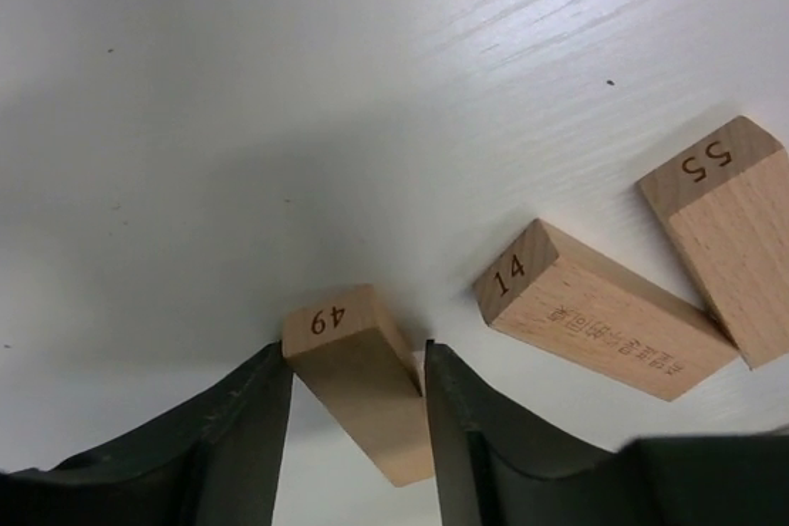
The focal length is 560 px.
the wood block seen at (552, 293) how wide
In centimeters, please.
2.7 centimeters
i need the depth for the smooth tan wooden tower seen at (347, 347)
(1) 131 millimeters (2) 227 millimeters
(1)
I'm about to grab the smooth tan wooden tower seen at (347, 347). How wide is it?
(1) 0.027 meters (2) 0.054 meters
(1)
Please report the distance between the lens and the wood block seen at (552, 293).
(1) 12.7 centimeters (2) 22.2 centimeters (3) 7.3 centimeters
(1)
